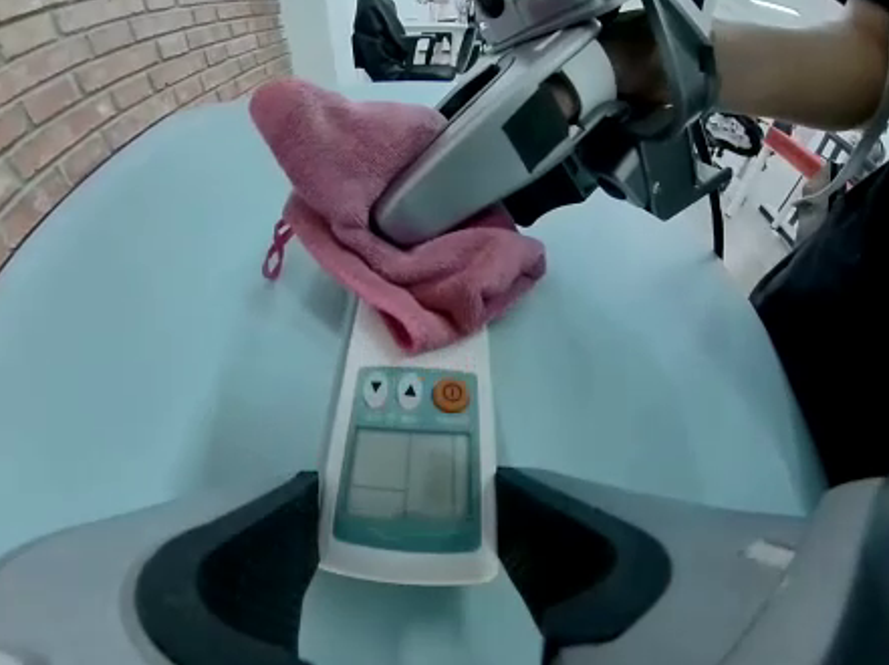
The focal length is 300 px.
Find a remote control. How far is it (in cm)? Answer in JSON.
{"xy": [406, 422], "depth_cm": 9.7}
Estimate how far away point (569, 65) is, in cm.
7.6
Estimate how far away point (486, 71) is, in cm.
10.9
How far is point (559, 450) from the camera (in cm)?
10.6
